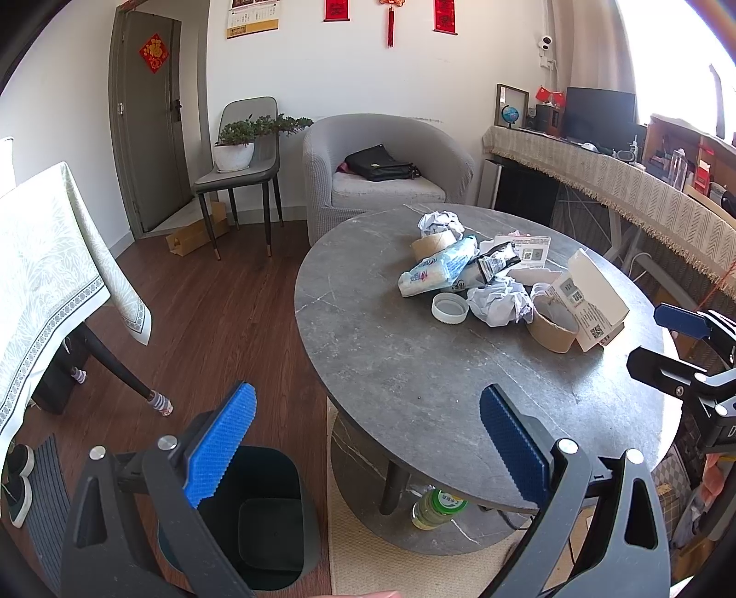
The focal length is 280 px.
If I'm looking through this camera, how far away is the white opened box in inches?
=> 7.0 in
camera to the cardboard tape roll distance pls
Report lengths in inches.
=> 7.4 in
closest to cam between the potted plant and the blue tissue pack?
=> the blue tissue pack
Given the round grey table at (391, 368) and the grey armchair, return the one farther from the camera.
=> the grey armchair
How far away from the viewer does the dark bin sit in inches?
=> 17.8 in
